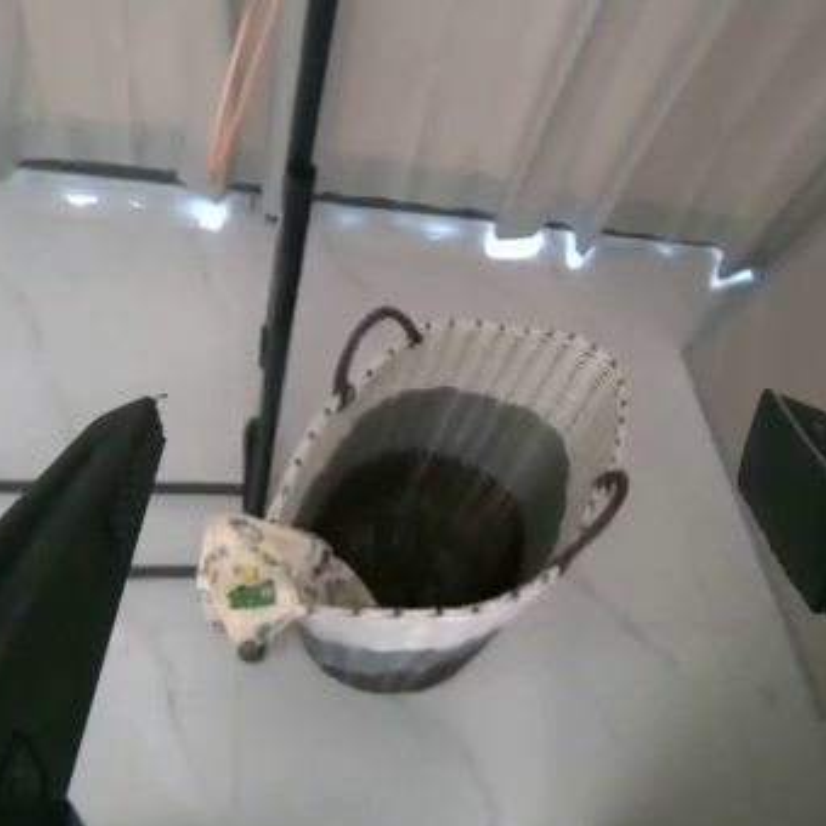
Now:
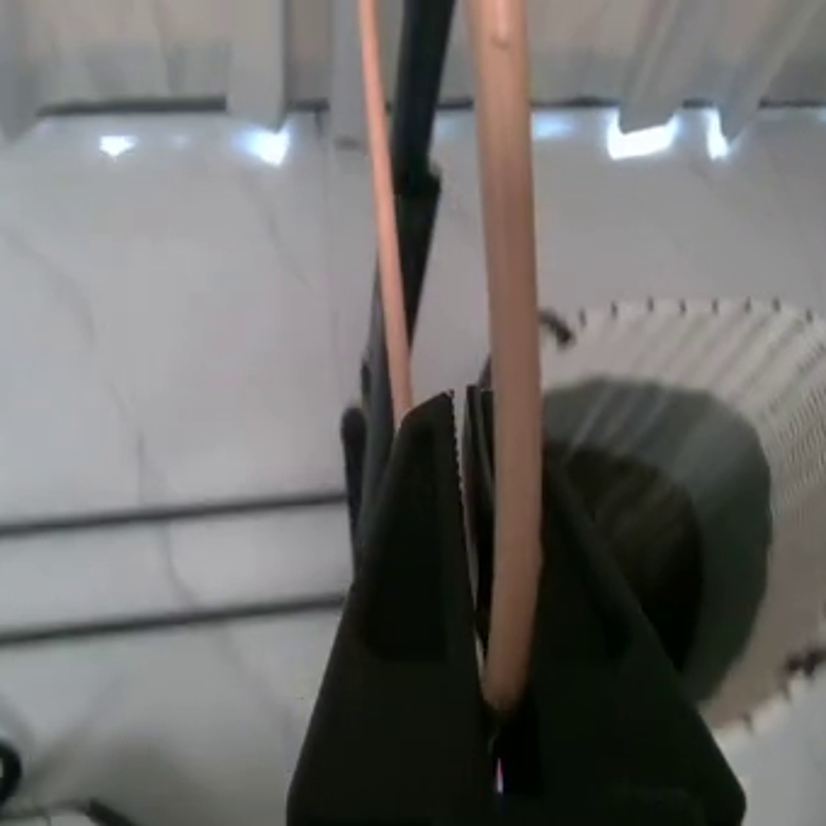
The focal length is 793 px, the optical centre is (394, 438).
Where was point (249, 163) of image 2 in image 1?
[189, 226]
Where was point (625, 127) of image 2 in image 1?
[499, 235]
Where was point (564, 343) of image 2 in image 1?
[415, 344]
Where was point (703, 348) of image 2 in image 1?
[522, 367]
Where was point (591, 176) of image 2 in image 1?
[470, 267]
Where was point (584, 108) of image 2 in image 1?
[469, 218]
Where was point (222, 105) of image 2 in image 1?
[173, 177]
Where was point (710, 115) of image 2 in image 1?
[568, 235]
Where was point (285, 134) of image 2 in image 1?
[223, 207]
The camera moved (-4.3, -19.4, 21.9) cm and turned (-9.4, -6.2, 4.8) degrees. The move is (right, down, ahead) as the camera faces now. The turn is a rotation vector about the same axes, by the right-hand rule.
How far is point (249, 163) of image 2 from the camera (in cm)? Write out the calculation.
In image 1: (189, 226)
Lens distortion: small
Corrected for the turn = (189, 226) rotated by (9.4, 6.2, -4.8) degrees = (246, 101)
Parallax in y = 101 − 163 = -62 px
Pixels from centre = 101 − 438 = -337 px
Depth = (focal length × move down − pixels from centre × move ahead) / parallax = (793 × (-19.4) − (-337) × 21.9) / (-62) = (-15384.2 − (-7380.3)) / (-62) = -8003.9 / (-62) = 129.1 cm
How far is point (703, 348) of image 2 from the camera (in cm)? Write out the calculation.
In image 1: (522, 367)
Lens distortion: small
Corrected for the turn = (522, 367) rotated by (9.4, 6.2, -4.8) degrees = (605, 214)
Parallax in y = 214 − 348 = -134 px
Pixels from centre = 214 − 438 = -224 px
Depth = (focal length × move down − pixels from centre × move ahead) / parallax = (793 × (-19.4) − (-224) × 21.9) / (-134) = (-15384.2 − (-4905.6)) / (-134) = -10478.6 / (-134) = 78.2 cm
